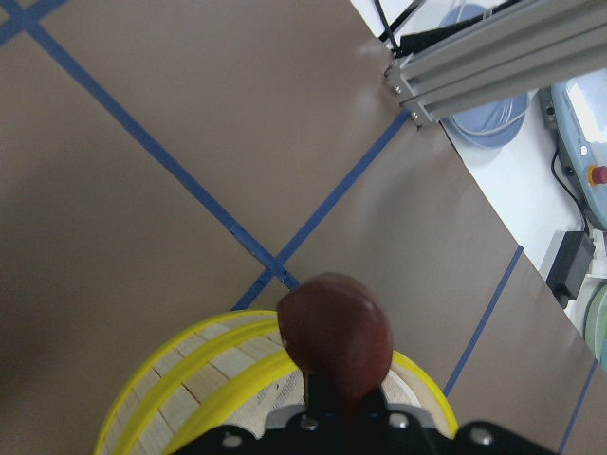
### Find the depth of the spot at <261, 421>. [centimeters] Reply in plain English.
From the lens, the spot at <261, 421> is about 21.9 centimeters away.

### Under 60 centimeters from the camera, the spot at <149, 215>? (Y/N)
Y

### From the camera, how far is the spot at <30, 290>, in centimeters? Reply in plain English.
Seen from the camera, the spot at <30, 290> lies at a depth of 27.4 centimeters.

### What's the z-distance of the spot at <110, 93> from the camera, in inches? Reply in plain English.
The z-distance from the camera to the spot at <110, 93> is 11.8 inches.

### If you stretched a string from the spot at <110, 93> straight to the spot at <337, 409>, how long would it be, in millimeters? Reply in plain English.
In the real scene, the spot at <110, 93> and the spot at <337, 409> are separated by 268 millimeters, point to point.

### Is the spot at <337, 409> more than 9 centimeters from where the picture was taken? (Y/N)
Y

